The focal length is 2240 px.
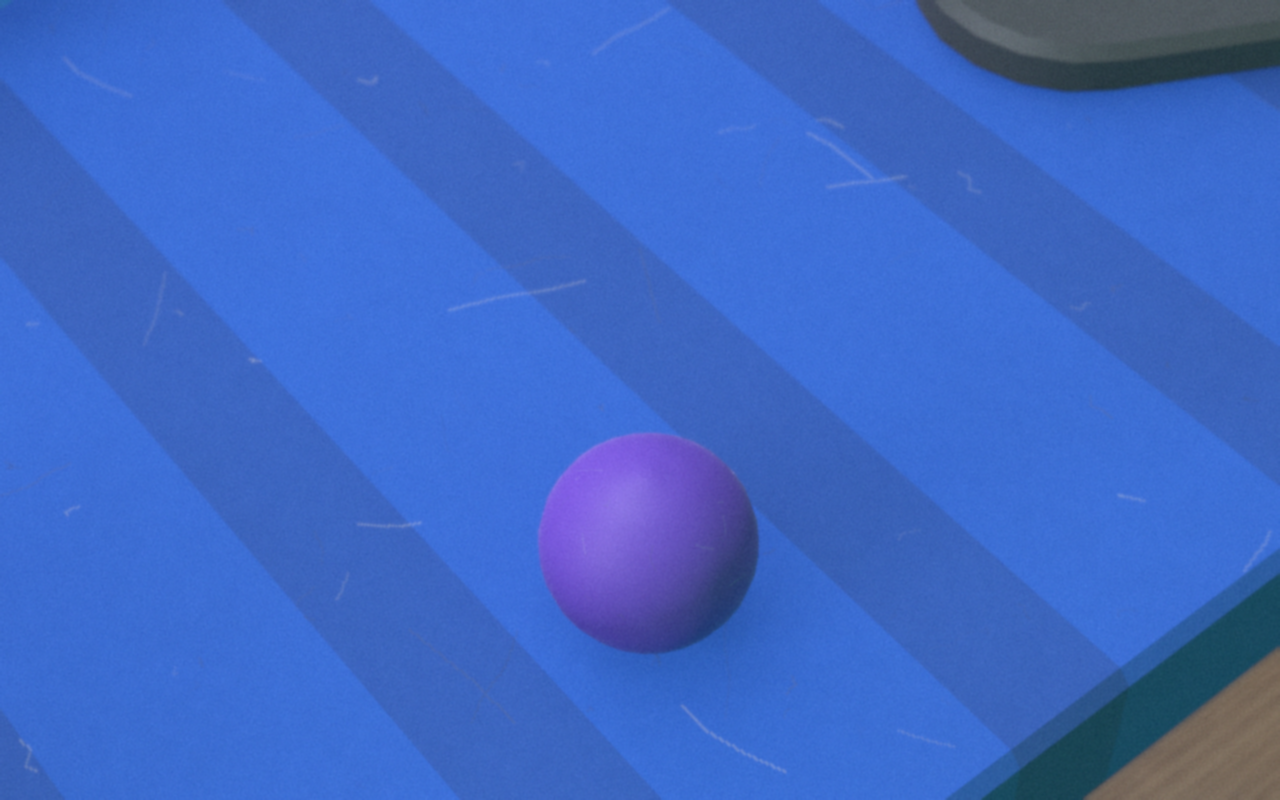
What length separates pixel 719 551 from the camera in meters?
0.272

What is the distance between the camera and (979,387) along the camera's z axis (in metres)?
0.317

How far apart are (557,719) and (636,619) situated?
2.0 centimetres

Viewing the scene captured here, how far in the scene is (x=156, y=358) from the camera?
0.325 metres

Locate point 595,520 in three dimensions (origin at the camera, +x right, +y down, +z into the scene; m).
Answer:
(-0.005, 0.015, 0.272)

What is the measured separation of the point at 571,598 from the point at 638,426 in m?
0.045

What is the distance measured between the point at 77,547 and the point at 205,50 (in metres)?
0.102

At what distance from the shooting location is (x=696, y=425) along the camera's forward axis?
1.030ft

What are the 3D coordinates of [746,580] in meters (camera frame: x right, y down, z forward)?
(0.013, 0.022, 0.278)

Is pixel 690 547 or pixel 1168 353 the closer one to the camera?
pixel 690 547

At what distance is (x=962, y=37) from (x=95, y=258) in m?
0.140

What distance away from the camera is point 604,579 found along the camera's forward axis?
0.271m

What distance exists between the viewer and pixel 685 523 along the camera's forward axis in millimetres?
271

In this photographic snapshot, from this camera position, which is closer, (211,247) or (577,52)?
(211,247)

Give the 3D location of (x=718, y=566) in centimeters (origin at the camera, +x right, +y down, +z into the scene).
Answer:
(1.0, 2.0, 27.3)

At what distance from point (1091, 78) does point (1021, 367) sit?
0.193 ft

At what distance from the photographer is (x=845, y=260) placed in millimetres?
334

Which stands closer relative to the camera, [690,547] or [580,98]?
[690,547]

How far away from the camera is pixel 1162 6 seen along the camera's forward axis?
13.97 inches

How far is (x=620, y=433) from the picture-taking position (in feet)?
1.028

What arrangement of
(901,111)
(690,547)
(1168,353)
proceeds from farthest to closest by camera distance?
(901,111) > (1168,353) > (690,547)

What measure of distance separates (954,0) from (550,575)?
0.132 metres

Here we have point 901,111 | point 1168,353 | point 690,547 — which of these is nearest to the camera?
point 690,547
